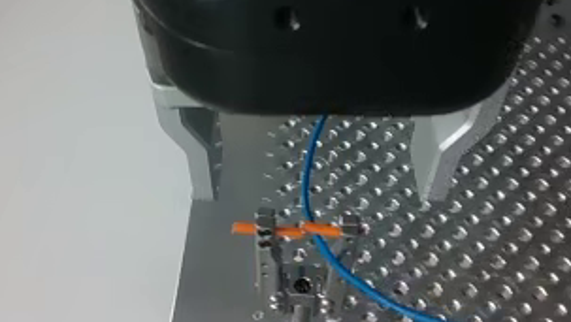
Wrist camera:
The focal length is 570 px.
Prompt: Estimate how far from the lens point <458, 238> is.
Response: 0.367 m

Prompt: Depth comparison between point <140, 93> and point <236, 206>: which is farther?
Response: point <140, 93>

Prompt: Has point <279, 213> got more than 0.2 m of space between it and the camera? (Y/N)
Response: Y

